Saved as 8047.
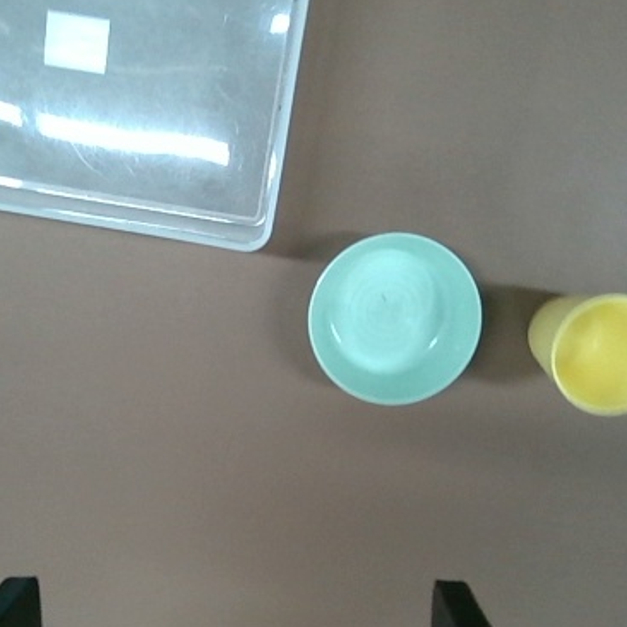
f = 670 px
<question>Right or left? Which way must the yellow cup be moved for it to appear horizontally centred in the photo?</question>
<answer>left</answer>
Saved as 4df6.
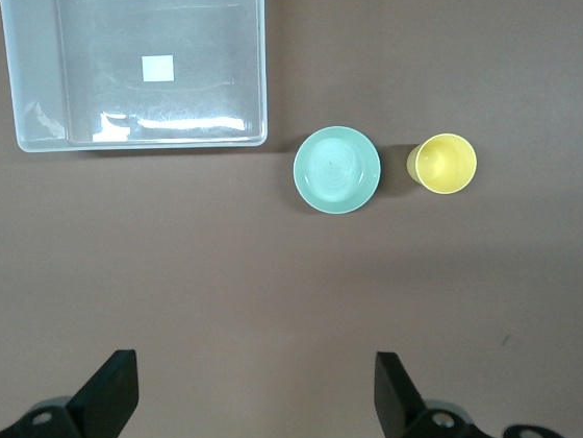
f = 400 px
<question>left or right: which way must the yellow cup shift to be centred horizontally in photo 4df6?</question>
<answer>left</answer>
